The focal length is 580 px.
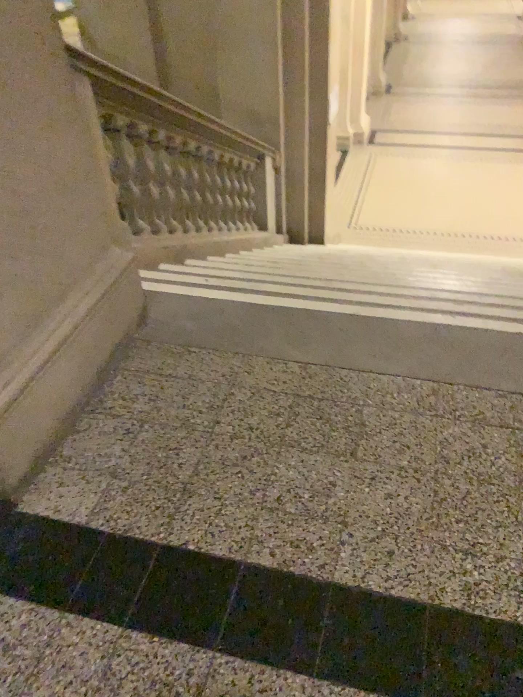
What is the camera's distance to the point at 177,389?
5.82 ft

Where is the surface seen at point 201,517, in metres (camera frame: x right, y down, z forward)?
(-0.14, 0.43, 1.40)

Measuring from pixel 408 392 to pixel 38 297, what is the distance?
1077 millimetres

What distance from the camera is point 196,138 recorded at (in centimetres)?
361

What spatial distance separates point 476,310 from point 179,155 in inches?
79.0

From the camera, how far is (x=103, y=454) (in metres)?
1.58

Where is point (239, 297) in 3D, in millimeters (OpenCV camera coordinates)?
(-78, -168, 2197)

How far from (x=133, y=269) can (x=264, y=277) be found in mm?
752

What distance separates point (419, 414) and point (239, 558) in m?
0.67

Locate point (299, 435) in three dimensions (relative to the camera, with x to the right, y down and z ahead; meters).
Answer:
(0.11, 0.26, 1.60)

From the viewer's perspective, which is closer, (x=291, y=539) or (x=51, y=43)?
(x=291, y=539)

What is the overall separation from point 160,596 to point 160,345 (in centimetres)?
89

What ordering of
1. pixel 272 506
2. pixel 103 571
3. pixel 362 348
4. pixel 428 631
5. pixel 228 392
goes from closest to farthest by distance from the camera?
1. pixel 428 631
2. pixel 103 571
3. pixel 272 506
4. pixel 228 392
5. pixel 362 348

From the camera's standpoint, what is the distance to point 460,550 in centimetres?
130

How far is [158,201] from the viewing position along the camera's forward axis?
3230mm

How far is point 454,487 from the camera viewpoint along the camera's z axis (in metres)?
1.44

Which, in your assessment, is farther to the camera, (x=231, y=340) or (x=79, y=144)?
(x=231, y=340)

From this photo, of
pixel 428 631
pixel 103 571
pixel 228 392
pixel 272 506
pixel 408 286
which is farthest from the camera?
pixel 408 286

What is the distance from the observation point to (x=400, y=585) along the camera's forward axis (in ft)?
4.10

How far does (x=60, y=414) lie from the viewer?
1.60 metres

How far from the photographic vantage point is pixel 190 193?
363 centimetres

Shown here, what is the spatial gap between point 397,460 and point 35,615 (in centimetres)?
93

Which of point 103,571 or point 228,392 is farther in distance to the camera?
point 228,392
